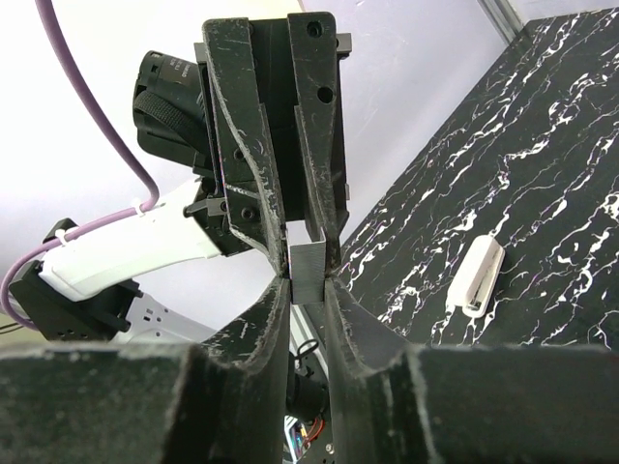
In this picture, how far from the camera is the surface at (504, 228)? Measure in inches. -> roughly 20.9 inches
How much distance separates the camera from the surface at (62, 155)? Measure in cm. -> roughly 66.0 centimetres
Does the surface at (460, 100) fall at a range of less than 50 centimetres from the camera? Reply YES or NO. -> NO
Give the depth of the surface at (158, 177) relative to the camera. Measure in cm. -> roughly 72.0 centimetres
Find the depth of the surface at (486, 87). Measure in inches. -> roughly 28.8 inches
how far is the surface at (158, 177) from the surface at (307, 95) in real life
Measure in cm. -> roughly 62.9 centimetres
